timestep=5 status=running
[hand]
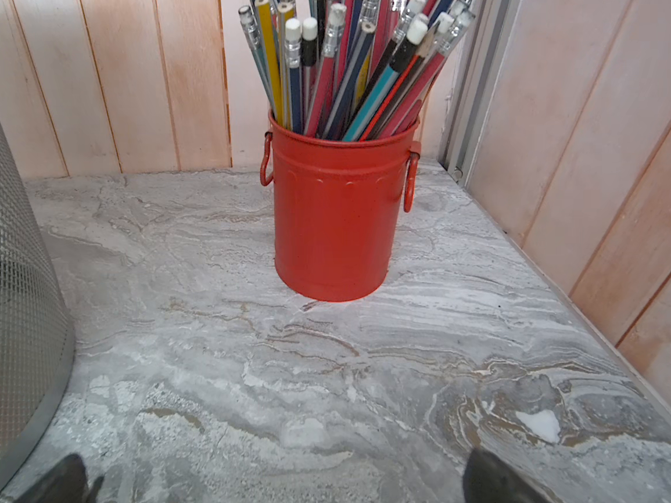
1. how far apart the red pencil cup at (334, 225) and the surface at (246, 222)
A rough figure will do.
~139 millimeters
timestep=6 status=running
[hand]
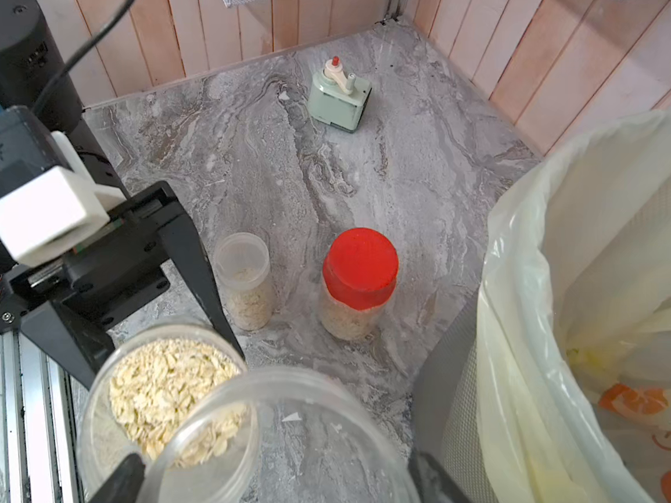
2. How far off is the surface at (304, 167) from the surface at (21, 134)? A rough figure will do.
It comes to 475 millimeters.
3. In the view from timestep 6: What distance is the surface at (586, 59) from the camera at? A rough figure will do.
It's roughly 568 millimeters from the lens.
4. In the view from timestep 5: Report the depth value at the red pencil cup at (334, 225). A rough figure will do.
Maybe 256 millimeters.
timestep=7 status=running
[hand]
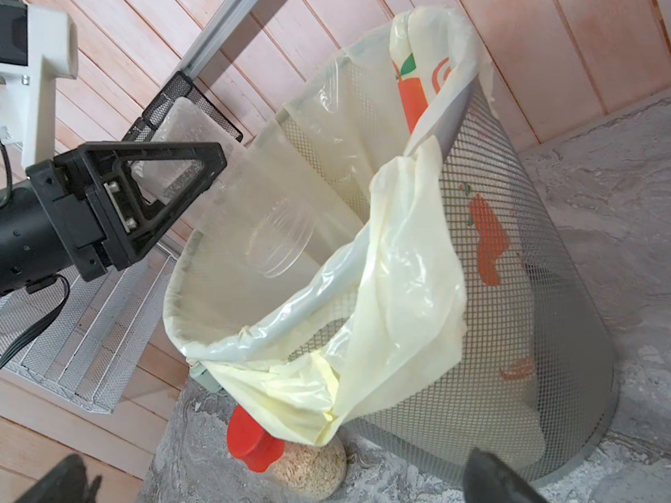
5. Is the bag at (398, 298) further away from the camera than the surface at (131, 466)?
No
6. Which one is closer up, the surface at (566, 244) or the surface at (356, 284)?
The surface at (356, 284) is closer to the camera.
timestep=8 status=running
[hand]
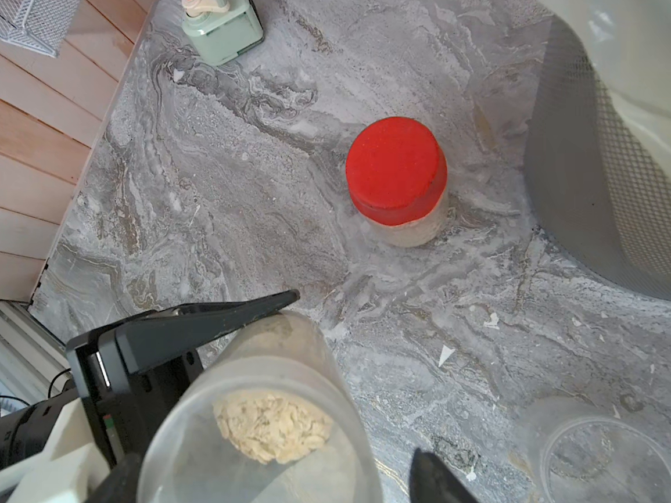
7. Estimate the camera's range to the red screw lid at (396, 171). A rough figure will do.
281 millimeters from the camera.
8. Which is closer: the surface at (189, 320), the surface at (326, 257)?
I'd say the surface at (189, 320).
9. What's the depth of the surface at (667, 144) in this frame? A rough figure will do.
I'd say 134 millimeters.
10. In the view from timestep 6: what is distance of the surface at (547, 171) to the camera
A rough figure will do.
Estimated at 224 millimeters.
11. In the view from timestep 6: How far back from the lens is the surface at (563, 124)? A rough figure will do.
Depth: 622 millimeters.
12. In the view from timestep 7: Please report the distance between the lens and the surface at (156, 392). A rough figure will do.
844 millimeters or so.
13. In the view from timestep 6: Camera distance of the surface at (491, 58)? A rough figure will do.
Roughly 686 millimeters from the viewpoint.
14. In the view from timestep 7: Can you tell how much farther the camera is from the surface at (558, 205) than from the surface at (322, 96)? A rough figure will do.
114 millimeters.
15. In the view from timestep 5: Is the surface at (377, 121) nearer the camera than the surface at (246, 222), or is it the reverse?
The surface at (377, 121) is in front.
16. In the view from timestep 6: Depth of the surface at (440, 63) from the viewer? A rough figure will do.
738 millimeters, roughly.
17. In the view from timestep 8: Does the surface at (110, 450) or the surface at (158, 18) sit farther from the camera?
The surface at (158, 18).
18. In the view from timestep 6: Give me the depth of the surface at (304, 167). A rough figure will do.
The depth is 589 millimeters.
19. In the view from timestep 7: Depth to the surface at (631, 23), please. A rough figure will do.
I'd estimate 468 millimeters.
